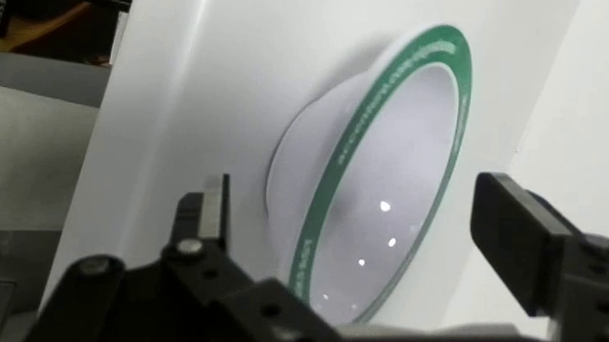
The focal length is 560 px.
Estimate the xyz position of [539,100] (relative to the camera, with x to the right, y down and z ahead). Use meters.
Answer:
(0.268, -0.083, 0.678)

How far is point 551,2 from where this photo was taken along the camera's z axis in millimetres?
556

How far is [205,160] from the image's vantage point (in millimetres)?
215

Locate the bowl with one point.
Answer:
[381, 182]

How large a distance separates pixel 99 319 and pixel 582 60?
0.67m

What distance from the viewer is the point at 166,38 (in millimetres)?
190

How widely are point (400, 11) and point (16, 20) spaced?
0.744ft

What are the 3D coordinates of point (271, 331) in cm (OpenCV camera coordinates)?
(-0.5, 2.4, 8.7)

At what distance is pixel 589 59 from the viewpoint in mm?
652

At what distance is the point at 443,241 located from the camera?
1.892 feet

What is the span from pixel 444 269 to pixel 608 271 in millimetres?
514

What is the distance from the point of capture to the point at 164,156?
0.643 ft

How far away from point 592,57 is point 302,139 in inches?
20.63

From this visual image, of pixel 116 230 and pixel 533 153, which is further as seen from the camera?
pixel 533 153

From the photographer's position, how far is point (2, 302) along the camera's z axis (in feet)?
1.05

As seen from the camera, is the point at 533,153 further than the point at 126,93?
Yes

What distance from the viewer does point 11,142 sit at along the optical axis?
33.7 centimetres
